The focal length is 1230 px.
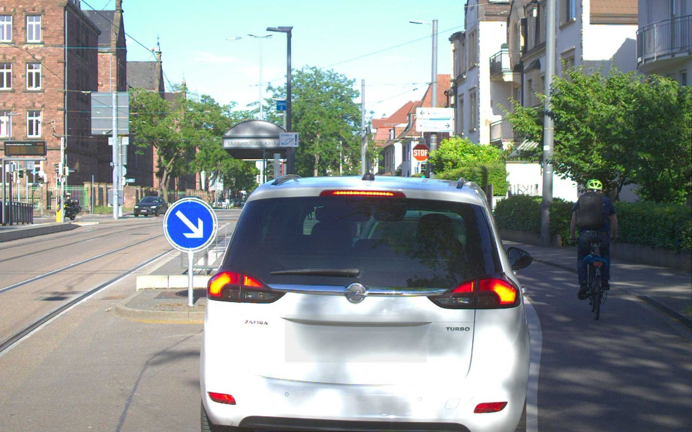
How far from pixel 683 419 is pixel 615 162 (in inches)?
1013

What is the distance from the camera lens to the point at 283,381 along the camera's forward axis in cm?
632

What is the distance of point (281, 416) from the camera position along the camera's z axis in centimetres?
623

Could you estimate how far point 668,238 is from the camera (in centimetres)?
2518

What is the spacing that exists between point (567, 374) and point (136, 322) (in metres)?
5.69

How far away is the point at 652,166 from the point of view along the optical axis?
29.1m

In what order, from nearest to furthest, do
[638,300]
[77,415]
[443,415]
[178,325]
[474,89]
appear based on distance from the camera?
1. [443,415]
2. [77,415]
3. [178,325]
4. [638,300]
5. [474,89]

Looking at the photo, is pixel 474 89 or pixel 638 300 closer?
pixel 638 300

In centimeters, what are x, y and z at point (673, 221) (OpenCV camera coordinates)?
(667, 19, 2502)

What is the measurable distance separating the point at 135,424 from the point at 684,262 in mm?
18211

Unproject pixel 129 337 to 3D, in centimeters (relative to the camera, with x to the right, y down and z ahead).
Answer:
(-225, 132, 1302)

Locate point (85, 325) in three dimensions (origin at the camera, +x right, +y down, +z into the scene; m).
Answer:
(-2.96, 1.31, 14.21)

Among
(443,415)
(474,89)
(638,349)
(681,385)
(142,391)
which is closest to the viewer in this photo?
(443,415)

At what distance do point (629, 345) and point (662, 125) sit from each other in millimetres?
17501

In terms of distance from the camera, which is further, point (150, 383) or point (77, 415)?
point (150, 383)

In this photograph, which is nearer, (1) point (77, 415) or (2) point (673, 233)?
(1) point (77, 415)

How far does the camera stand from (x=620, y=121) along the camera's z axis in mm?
29858

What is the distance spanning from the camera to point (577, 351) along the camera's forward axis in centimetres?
1252

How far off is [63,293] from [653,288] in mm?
9646

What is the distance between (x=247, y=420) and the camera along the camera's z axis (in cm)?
629

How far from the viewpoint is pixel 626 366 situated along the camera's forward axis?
38.2 feet

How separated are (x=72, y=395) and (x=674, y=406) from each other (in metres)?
4.57

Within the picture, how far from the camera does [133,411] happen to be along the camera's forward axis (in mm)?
8722
